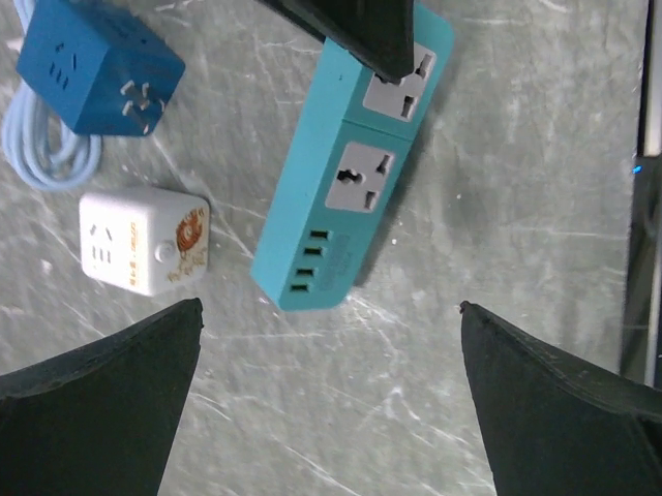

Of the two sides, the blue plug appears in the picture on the left.
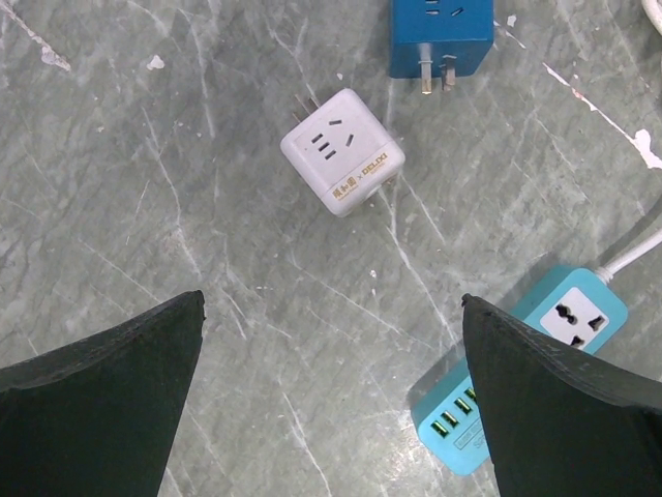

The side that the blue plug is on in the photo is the right.
